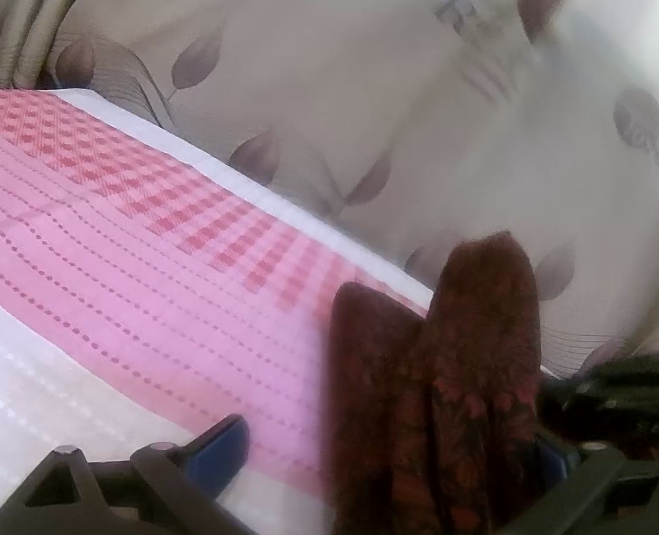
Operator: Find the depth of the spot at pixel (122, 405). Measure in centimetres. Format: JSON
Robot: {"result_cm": 14.1}
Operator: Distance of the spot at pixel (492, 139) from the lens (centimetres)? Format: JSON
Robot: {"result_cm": 44.9}
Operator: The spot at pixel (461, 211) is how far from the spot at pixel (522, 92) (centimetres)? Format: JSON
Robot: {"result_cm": 15.9}
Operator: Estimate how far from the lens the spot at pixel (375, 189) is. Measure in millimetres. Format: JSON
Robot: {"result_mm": 482}
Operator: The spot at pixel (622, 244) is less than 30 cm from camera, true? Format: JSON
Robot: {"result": false}
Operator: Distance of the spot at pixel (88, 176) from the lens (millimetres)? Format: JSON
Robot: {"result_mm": 272}
